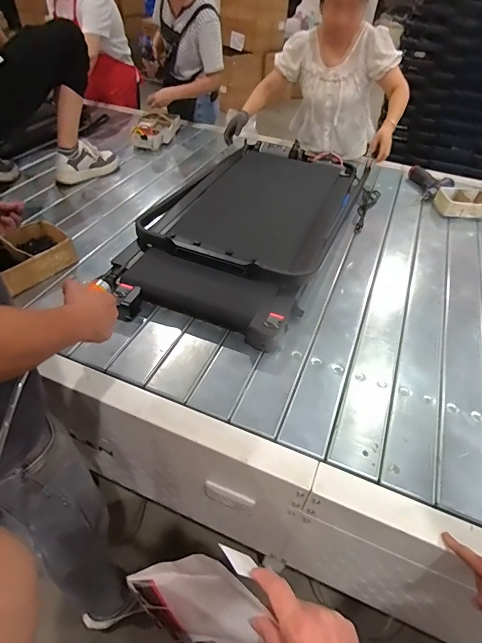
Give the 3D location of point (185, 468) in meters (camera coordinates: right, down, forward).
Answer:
(-0.133, 0.350, 0.904)

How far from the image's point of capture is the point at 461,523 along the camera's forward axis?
0.647m

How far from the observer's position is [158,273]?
3.494ft

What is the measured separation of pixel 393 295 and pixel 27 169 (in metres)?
1.535

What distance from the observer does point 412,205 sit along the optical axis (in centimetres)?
157.4

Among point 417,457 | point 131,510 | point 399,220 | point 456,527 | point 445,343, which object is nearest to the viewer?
point 456,527

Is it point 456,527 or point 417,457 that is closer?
point 456,527

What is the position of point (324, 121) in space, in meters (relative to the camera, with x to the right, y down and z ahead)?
(0.398, -0.950, 1.814)

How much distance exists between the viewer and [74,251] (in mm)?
1093

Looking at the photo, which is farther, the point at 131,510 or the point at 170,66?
the point at 170,66

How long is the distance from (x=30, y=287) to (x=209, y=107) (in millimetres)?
1631

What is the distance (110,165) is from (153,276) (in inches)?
33.82

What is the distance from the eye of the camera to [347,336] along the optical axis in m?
0.985

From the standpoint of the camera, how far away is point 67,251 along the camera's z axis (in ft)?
3.524

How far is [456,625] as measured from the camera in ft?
2.652

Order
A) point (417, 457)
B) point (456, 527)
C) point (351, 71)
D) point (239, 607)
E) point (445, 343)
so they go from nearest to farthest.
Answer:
1. point (239, 607)
2. point (456, 527)
3. point (417, 457)
4. point (445, 343)
5. point (351, 71)

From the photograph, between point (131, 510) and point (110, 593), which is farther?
point (131, 510)

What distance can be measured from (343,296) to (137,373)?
2.013 ft

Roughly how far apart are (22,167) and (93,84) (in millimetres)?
1178

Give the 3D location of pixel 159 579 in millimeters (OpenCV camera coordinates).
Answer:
(-95, 300, 439)

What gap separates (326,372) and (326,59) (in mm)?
1450

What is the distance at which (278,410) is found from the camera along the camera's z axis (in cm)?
80.5

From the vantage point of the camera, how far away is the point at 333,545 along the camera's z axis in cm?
81.5
